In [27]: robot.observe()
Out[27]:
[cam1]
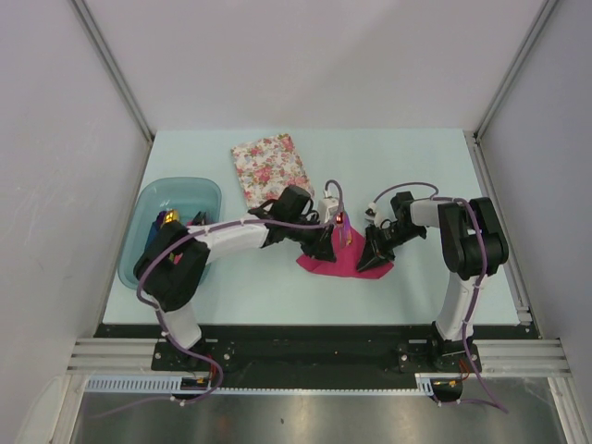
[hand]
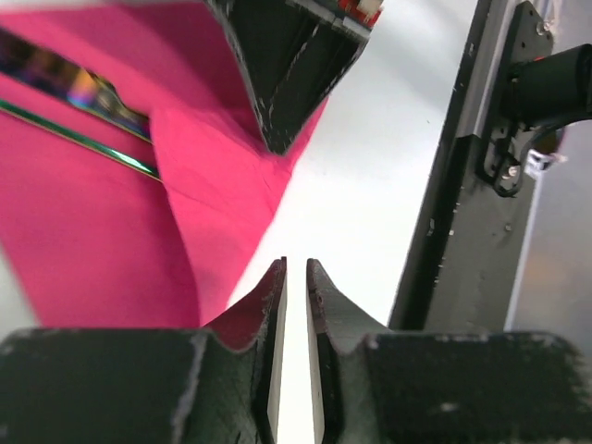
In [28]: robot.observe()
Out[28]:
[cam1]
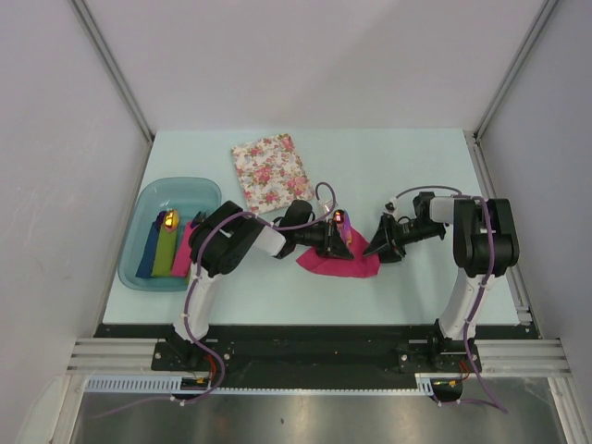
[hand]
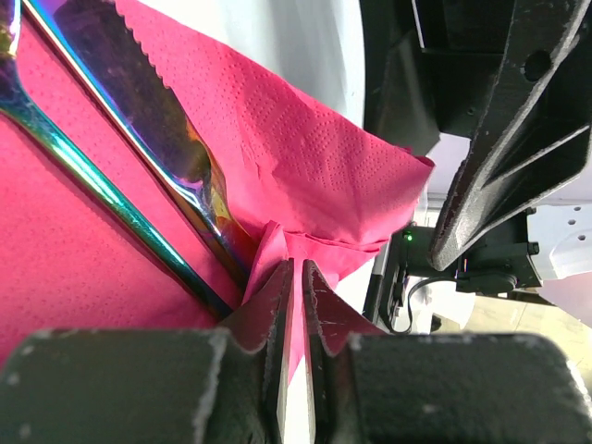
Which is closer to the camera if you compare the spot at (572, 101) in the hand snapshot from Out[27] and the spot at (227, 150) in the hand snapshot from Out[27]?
The spot at (227, 150) in the hand snapshot from Out[27].

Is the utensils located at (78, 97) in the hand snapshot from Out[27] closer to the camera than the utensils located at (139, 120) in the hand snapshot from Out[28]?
No.

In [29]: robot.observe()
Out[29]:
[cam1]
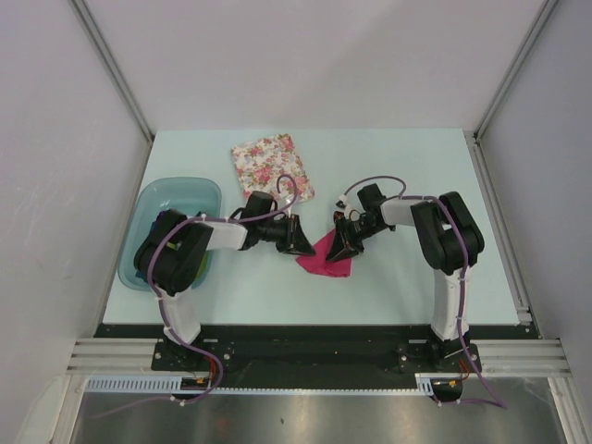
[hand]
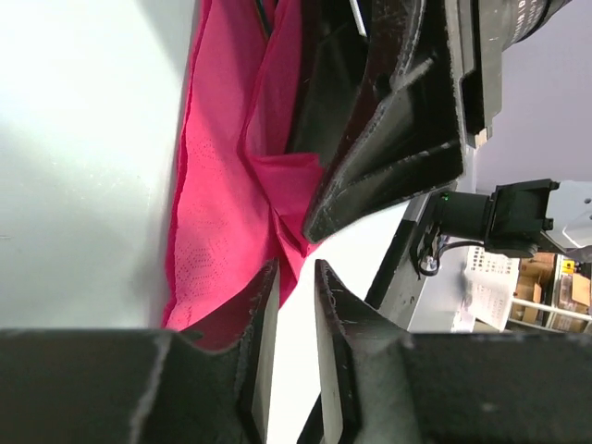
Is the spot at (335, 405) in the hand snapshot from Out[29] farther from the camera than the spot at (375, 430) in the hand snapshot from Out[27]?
Yes.

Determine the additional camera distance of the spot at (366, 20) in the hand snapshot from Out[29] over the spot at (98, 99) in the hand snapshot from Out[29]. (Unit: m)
0.041 m.

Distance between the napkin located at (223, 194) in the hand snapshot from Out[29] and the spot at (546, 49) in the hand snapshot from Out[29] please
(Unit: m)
0.645 m.

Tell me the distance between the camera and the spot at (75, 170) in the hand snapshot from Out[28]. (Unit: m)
0.074 m.

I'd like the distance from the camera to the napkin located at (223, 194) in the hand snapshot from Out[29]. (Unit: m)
0.167 m.

